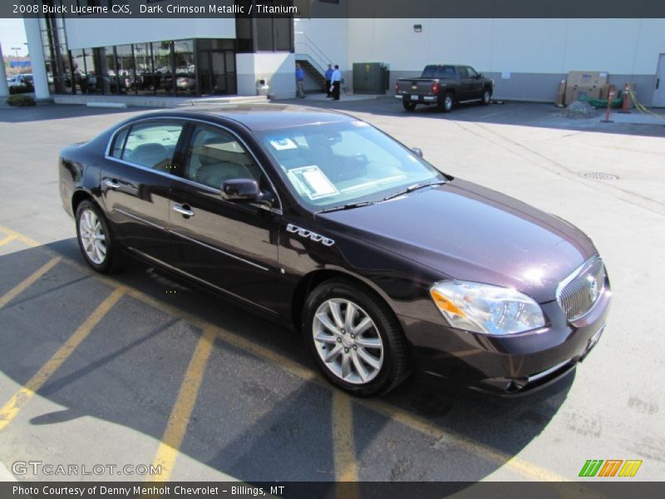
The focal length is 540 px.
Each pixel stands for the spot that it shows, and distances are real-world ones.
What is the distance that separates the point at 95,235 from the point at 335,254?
3066mm

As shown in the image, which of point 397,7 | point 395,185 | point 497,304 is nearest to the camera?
point 497,304

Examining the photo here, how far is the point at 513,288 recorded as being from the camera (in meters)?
2.89

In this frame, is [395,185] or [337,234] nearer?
[337,234]

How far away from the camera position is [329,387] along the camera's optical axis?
3473mm

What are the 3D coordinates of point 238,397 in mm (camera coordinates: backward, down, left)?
(-3375, 919, 584)

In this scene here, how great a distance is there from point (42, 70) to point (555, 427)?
37.7m

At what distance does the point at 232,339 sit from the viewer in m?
4.09

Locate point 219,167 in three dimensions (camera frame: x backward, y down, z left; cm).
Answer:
(-403, -61, 83)

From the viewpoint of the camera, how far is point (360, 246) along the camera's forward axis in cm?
317

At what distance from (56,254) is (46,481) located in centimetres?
376

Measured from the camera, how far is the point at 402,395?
3402 mm

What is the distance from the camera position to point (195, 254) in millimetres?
4160

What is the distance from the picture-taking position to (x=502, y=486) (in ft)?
8.75

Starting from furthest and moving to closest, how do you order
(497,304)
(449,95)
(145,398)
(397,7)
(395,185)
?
1. (397,7)
2. (449,95)
3. (395,185)
4. (145,398)
5. (497,304)

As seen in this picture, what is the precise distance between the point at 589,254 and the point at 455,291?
1.21m

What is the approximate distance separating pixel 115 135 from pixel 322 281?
2911 mm

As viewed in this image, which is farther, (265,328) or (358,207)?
(265,328)

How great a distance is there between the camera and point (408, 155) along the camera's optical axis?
4641 mm

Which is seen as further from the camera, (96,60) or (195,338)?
(96,60)

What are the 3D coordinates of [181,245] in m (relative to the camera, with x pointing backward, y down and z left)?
(-4.26, -0.03, 1.18)

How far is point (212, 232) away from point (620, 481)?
2.92 m

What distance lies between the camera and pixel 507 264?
305cm
